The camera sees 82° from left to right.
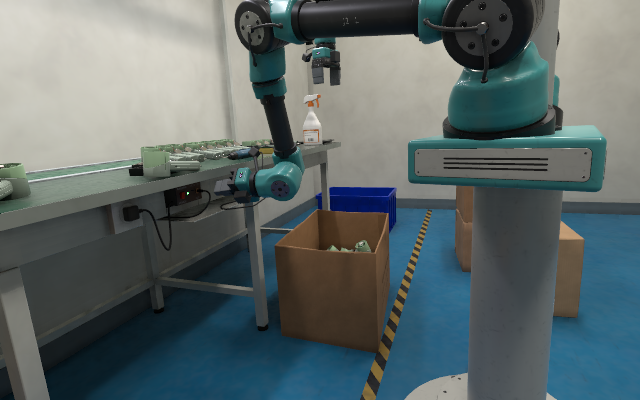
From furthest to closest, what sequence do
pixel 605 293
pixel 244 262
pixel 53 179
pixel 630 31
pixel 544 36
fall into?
pixel 630 31, pixel 244 262, pixel 605 293, pixel 53 179, pixel 544 36

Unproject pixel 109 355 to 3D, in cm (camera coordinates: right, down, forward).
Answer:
(-84.5, 62.4, 147.5)

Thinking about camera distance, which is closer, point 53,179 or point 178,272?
point 53,179

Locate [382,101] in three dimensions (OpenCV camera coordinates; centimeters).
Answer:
(60.0, -94.5, 352.8)

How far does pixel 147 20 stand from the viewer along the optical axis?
182.5cm

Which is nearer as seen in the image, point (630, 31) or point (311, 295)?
point (311, 295)

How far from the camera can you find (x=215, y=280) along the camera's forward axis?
2.15 metres

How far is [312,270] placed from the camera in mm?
1418

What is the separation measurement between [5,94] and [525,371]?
5.753 ft

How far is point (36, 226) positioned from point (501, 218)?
3.037 ft

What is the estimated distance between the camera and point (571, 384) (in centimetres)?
118.3

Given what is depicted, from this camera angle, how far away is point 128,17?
67.77 inches

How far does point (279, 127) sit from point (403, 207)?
2889 millimetres

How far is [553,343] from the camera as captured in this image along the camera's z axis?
4.583 ft

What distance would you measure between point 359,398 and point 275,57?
3.411 feet

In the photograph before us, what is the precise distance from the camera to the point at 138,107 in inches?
70.30

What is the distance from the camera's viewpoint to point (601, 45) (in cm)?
286.1

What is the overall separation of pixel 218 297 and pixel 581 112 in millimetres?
3119

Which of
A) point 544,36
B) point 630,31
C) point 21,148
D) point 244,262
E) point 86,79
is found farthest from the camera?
point 630,31

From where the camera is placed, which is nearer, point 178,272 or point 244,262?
point 178,272

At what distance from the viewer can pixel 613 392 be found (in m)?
1.14

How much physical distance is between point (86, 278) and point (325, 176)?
1.34 meters

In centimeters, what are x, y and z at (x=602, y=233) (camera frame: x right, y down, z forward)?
(199.8, 23.7, 260.0)
